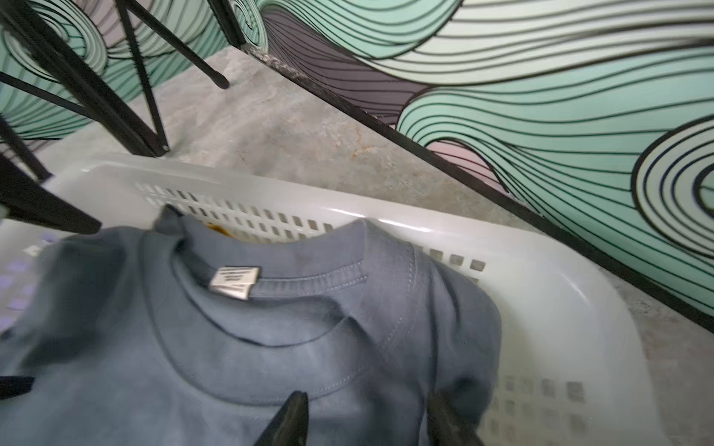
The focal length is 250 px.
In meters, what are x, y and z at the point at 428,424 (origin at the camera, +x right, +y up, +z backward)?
(0.023, -0.064, -0.085)

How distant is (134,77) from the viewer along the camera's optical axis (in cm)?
46.3

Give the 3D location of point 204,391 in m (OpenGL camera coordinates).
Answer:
(-0.081, -0.081, -0.128)

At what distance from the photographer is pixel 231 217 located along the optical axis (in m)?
0.184

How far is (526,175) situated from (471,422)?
8.48 inches

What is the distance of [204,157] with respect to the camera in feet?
1.096

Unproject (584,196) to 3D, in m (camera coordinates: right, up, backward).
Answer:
(0.200, 0.021, -0.224)

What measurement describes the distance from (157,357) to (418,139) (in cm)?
31.2

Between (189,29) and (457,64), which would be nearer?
(457,64)

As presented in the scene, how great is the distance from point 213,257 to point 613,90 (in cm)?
29.8

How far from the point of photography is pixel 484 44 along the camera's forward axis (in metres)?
0.208

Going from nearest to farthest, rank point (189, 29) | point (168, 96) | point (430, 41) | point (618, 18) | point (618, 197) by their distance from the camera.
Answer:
point (618, 18), point (618, 197), point (430, 41), point (168, 96), point (189, 29)

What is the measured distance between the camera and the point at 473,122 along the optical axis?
0.850 ft

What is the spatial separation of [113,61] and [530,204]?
0.689 metres

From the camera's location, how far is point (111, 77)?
1.475ft

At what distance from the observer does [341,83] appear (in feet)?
1.212

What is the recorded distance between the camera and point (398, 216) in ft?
0.474

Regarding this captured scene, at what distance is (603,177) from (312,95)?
351 millimetres

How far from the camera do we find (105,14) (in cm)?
41.3

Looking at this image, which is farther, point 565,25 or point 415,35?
point 415,35

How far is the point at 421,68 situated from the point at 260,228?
0.224 m

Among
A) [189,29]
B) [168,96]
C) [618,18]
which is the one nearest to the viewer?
[618,18]
